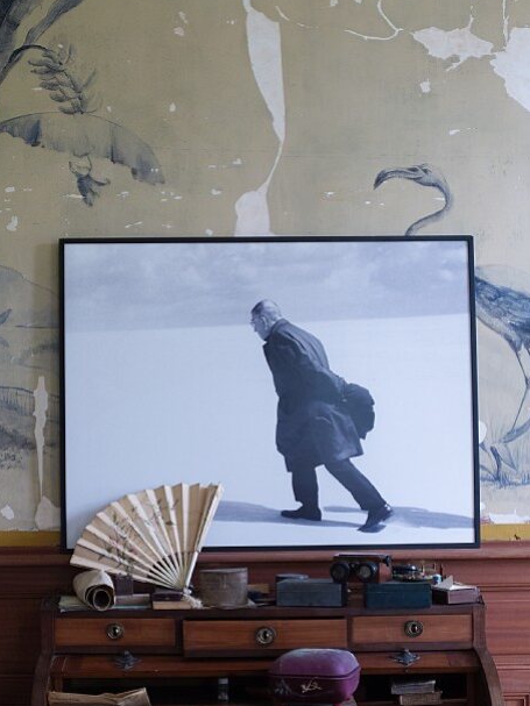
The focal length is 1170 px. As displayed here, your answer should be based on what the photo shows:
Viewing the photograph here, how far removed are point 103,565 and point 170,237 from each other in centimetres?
106

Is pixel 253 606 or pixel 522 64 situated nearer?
pixel 253 606

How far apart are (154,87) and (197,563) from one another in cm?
152

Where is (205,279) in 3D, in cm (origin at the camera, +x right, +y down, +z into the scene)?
(-19, -23, 374)

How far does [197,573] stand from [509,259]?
4.66 ft

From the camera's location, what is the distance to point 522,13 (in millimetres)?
3915

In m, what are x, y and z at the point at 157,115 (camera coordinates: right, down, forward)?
(-0.34, -0.76, 3.80)

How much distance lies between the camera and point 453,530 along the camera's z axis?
3.68 m

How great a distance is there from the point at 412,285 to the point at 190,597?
48.1 inches

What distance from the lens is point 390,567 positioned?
11.3 feet

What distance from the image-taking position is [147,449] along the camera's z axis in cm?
367

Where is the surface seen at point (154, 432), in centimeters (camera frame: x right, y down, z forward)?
(-35, 25, 368)

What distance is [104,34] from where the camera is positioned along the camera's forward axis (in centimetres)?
382

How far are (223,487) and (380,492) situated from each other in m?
0.50

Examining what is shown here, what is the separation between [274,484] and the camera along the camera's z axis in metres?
3.67

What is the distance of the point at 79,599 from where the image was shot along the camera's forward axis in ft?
10.9

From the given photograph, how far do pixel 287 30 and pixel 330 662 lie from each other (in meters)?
2.02

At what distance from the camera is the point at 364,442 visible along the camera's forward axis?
370 cm

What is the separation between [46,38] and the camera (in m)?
3.81
